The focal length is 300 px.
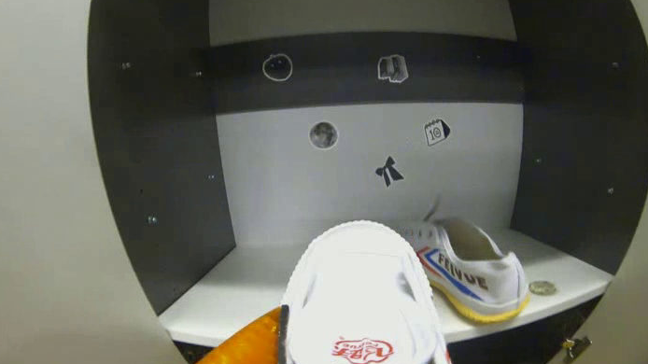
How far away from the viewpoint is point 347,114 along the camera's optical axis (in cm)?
35.9

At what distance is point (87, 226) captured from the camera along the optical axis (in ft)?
0.497

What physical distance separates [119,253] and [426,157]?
1.204ft

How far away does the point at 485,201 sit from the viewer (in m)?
0.407

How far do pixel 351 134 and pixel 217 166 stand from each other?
0.608ft

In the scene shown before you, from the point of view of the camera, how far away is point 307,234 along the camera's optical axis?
0.417 metres

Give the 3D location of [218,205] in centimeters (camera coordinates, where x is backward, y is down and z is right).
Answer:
(-39.5, 3.8, -14.5)

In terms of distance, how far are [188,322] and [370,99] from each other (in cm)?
34.7

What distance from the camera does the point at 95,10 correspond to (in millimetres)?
139

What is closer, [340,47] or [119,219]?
[119,219]

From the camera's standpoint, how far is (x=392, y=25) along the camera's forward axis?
0.321m

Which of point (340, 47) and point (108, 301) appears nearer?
point (108, 301)

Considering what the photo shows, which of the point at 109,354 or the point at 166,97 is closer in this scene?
the point at 109,354

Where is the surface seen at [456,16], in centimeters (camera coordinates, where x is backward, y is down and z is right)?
(-31.5, -25.0, 18.2)

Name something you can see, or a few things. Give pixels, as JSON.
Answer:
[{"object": "white shoe", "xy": [359, 305]}]

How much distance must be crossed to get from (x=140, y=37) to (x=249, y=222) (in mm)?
304

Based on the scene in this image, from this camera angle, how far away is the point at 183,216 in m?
0.307

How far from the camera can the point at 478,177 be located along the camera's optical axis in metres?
0.395
